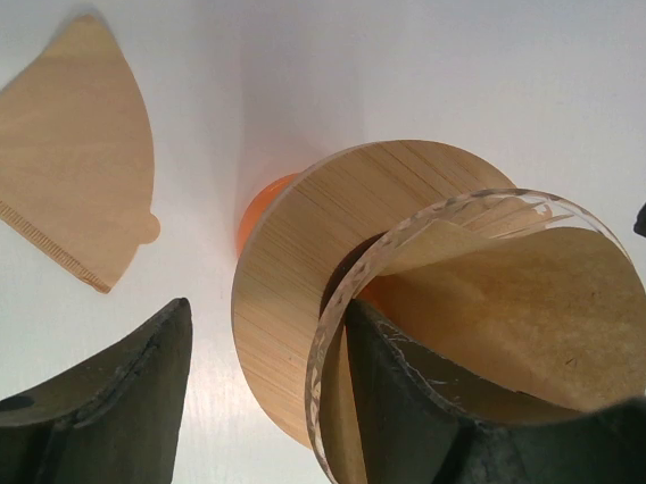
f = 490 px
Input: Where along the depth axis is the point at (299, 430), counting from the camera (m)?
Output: 0.174 m
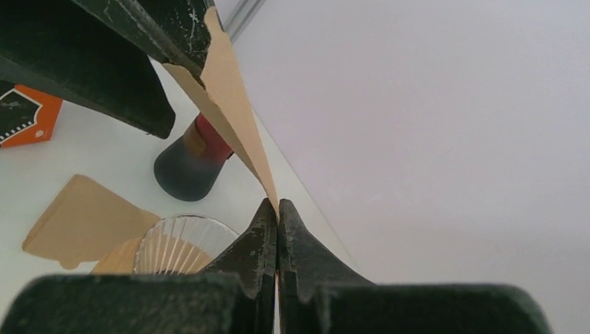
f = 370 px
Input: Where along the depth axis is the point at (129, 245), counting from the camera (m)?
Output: 0.263 m
